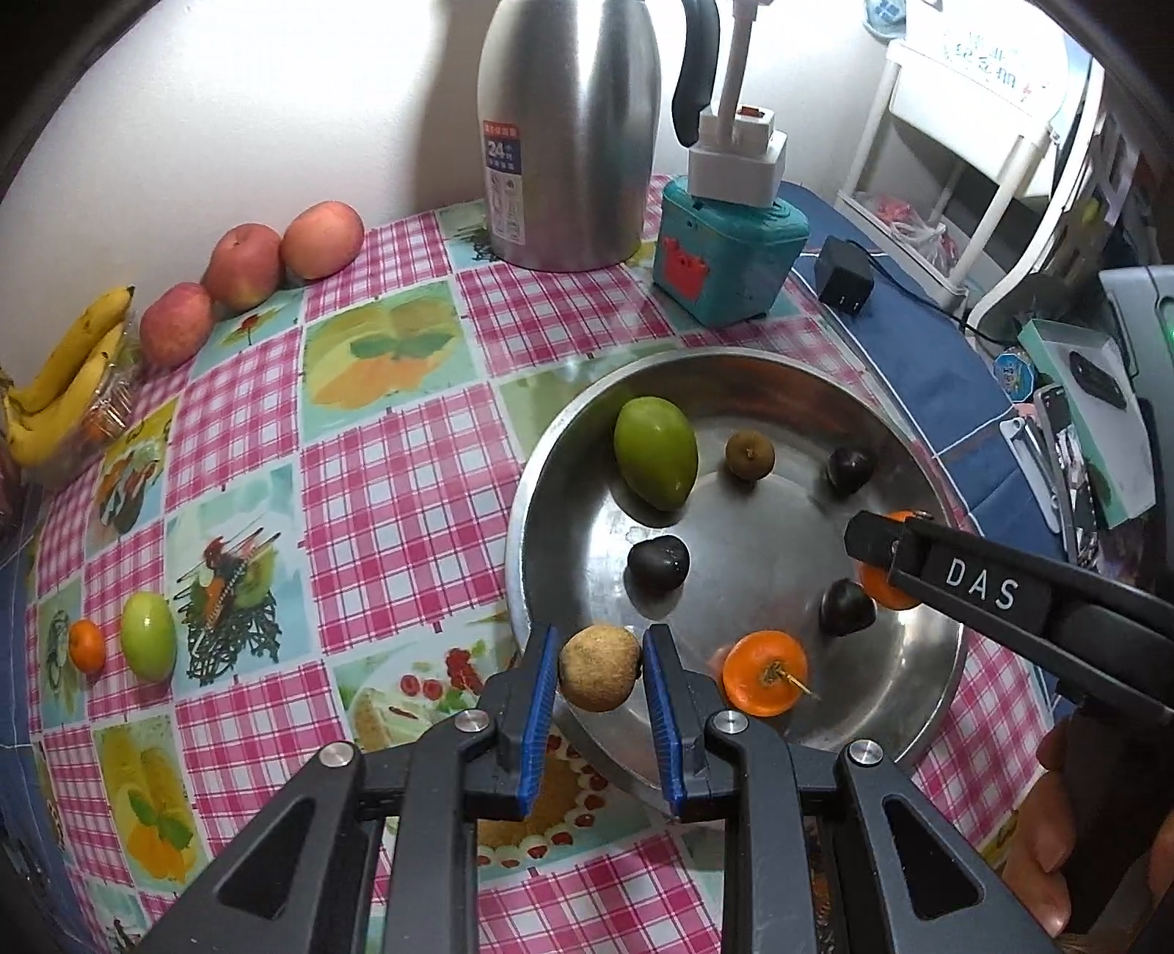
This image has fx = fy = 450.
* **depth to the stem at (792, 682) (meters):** 0.156
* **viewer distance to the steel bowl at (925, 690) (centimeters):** 16.3
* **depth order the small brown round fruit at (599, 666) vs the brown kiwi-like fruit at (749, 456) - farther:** brown kiwi-like fruit
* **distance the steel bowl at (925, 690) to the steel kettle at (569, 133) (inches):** 14.4
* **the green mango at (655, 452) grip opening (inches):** 1.5
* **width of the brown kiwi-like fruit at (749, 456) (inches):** 1.1
